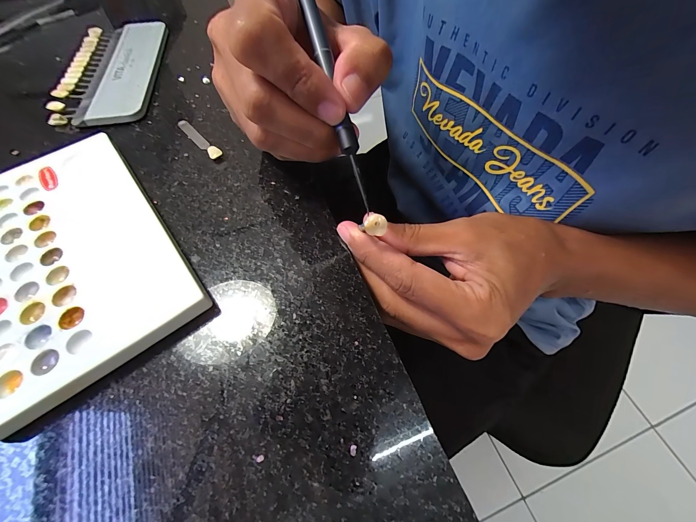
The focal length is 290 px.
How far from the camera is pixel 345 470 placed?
0.110m

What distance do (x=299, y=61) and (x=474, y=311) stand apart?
5.07 inches

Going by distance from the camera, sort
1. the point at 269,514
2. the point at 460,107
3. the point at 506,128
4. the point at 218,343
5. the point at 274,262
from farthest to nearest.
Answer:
the point at 460,107 > the point at 506,128 > the point at 274,262 > the point at 218,343 > the point at 269,514

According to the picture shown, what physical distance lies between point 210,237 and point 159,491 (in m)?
0.113

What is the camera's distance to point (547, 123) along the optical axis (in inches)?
7.37

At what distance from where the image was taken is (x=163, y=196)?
17.9 centimetres

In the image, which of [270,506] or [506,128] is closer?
[270,506]

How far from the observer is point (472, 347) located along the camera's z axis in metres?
0.155

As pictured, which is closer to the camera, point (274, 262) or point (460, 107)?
point (274, 262)

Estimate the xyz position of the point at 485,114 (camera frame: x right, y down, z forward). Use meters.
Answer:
(0.104, -0.111, 0.221)

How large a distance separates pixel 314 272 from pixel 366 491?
0.093m

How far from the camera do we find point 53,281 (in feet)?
0.463

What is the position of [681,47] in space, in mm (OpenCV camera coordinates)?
(146, -94, 128)

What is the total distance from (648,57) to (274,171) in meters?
0.198

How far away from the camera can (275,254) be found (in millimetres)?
158

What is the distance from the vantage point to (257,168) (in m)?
0.191

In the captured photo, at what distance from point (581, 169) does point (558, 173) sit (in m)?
0.014

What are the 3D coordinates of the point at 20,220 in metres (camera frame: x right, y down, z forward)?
(-0.180, -0.022, 0.161)

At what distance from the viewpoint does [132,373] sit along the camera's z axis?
129 mm

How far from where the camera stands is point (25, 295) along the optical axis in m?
0.138

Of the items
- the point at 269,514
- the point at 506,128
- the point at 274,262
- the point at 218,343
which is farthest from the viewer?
the point at 506,128

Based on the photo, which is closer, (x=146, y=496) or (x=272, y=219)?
(x=146, y=496)

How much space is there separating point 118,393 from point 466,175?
285 millimetres
